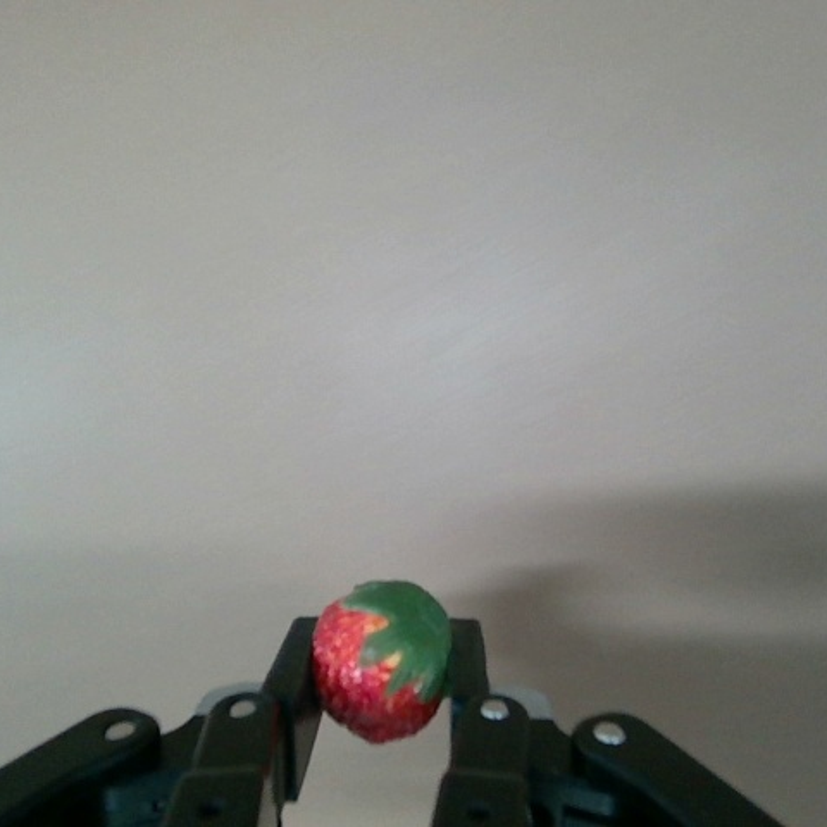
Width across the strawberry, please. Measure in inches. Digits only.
1.1
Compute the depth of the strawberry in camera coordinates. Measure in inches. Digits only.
5.3
